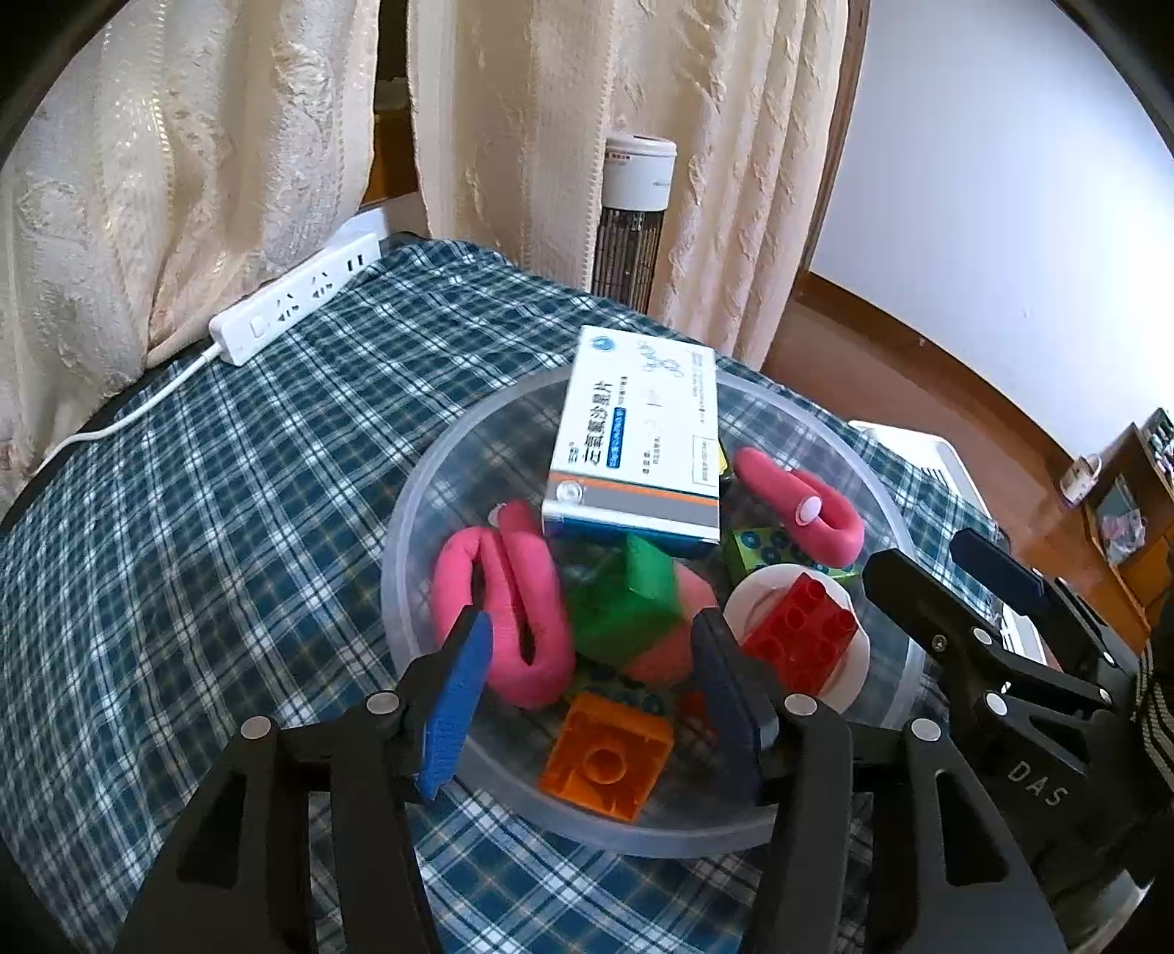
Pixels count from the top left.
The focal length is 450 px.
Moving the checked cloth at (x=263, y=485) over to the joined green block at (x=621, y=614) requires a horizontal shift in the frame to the right.
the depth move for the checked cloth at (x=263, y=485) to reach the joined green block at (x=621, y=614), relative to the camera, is closer
